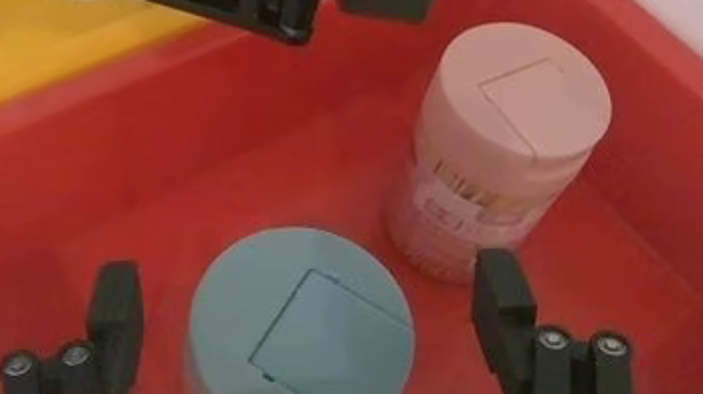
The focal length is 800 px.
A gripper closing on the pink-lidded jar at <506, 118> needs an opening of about 2 inches.
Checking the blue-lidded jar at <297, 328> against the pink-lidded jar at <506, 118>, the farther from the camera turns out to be the pink-lidded jar.
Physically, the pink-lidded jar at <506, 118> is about 3 inches in length.
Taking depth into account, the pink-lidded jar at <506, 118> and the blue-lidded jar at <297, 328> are 3 inches apart.
